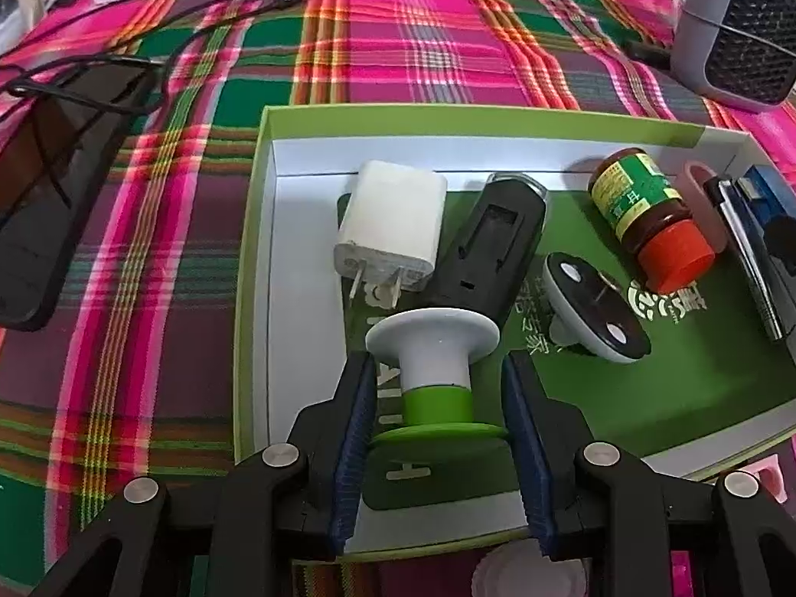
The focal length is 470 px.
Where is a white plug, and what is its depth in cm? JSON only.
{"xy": [386, 246], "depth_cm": 14.5}
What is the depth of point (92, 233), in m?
0.15
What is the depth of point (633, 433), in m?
0.14
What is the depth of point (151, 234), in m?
0.16
